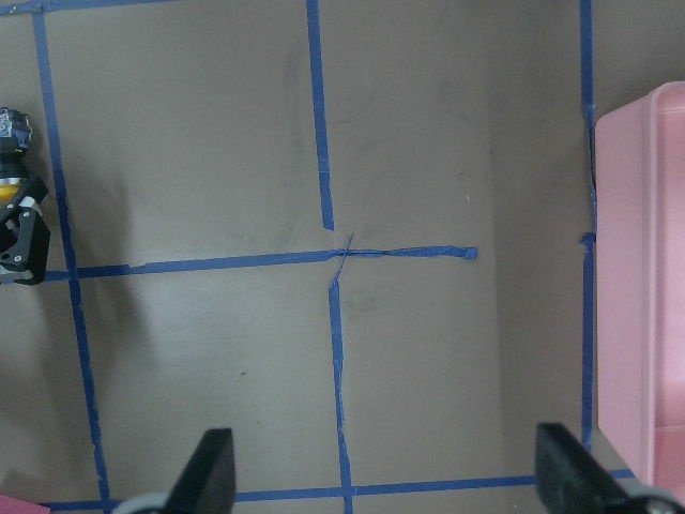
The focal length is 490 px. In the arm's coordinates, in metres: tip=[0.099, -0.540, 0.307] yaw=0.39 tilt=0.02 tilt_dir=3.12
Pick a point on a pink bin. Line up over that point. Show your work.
Pink bin: at (640, 136)
Spot straight below the gripper: (365, 291)
Error right in the picture ≈ 0.201 m
Error up in the picture ≈ 0.127 m
Picture right, in the arm's axes = (cos(yaw), sin(yaw)) = (cos(0.39), sin(0.39)) = (0.925, 0.380)
Picture up, in the arm's axes = (-sin(yaw), cos(yaw)) = (-0.380, 0.925)
Move = error right × picture right + error up × picture up = 0.201 × (0.925, 0.380) + 0.127 × (-0.380, 0.925) = (0.138, 0.194) m
New position = tip + move = (0.099, -0.540) + (0.138, 0.194) = (0.237, -0.346) m
Distance to move = √(0.138² + 0.194²) = 0.238 m
Lined up before the move (within 0.02 m)? 0.238 ≥ 0.02, so no
